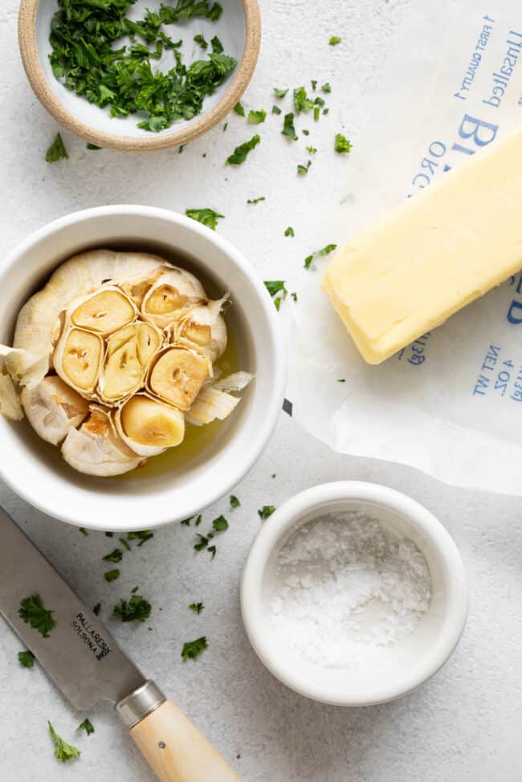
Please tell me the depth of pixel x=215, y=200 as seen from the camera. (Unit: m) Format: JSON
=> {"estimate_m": 0.385}
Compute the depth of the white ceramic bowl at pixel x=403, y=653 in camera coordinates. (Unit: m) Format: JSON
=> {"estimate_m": 0.377}
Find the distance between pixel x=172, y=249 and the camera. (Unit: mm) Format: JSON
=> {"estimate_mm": 342}
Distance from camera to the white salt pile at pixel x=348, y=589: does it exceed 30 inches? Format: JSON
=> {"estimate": false}
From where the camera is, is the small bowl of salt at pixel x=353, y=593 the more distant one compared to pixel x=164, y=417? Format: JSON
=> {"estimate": true}
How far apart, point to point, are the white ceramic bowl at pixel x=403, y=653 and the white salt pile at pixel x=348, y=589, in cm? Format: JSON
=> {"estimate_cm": 2.5}
